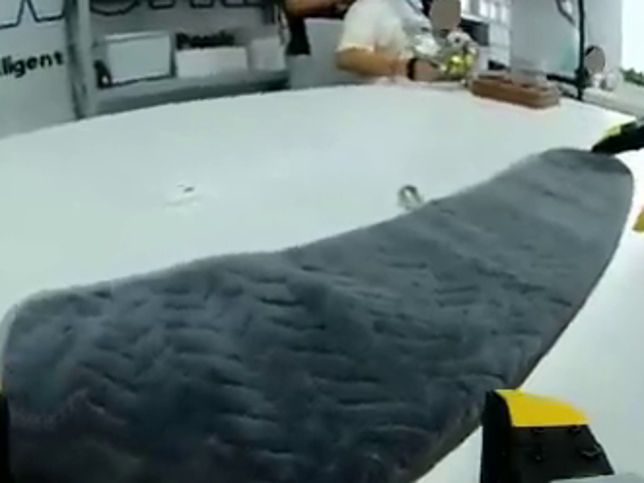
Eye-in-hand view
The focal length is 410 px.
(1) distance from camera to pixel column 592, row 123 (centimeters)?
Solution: approx. 100.4 cm
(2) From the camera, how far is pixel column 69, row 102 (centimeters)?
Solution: approx. 206.8 cm
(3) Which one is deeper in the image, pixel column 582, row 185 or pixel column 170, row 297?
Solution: pixel column 582, row 185
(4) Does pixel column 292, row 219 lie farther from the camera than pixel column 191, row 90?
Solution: no
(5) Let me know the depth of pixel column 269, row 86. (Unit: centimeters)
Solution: approx. 261.0 cm
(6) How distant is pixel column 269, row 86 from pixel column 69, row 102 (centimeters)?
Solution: approx. 132.0 cm
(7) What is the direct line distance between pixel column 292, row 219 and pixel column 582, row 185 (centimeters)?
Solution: approx. 38.2 cm
